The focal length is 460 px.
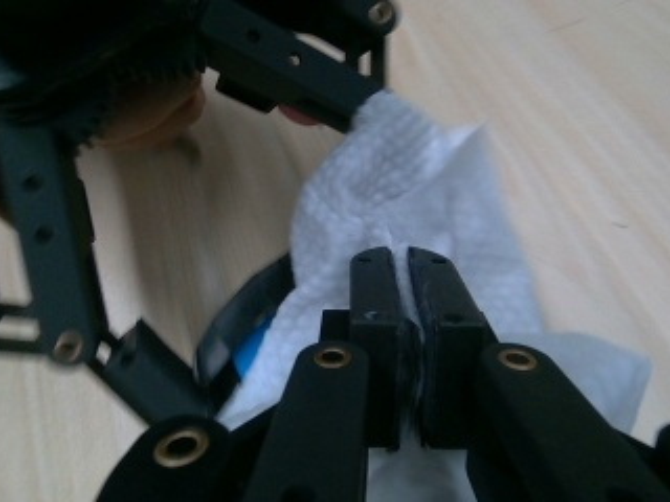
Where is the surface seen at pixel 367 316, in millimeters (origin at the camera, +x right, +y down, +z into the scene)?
(5, 10, 71)

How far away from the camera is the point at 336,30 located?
12.5 centimetres

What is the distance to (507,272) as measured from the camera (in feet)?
0.34

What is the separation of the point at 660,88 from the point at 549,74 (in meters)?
0.04

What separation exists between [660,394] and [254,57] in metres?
0.14

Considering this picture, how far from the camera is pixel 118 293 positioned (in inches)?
6.38

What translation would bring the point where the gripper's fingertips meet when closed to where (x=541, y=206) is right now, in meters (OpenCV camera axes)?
(0.061, -0.023, 0.047)

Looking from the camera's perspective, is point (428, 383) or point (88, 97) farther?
point (88, 97)

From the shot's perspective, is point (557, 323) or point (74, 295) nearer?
point (74, 295)

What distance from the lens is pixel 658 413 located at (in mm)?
121

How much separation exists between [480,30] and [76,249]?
0.19m

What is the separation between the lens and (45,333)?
9.7cm

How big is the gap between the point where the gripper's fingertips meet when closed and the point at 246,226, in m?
0.07

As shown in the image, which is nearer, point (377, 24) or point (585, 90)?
point (377, 24)

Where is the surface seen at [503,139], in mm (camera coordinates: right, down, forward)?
(66, -44, 175)

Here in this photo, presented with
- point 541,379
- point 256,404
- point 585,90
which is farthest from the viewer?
point 585,90

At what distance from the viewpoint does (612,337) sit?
13.5 cm

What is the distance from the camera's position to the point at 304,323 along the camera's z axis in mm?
93

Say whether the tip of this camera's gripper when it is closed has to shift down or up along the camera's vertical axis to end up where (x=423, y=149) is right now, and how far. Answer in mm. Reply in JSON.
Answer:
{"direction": "up", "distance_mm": 29}

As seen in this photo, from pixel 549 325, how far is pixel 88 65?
0.14 meters

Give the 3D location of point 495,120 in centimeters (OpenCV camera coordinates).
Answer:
(6.4, -5.3, 18.0)

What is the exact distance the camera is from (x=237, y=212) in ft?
0.57

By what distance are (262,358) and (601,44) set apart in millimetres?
200

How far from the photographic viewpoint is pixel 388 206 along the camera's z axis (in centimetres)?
9.8

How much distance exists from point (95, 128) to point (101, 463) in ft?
0.32

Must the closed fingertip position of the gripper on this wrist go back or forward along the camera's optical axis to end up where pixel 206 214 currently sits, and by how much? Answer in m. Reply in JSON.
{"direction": "forward", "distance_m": 0.062}

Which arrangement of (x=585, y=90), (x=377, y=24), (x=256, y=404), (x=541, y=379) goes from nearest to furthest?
(x=541, y=379), (x=256, y=404), (x=377, y=24), (x=585, y=90)
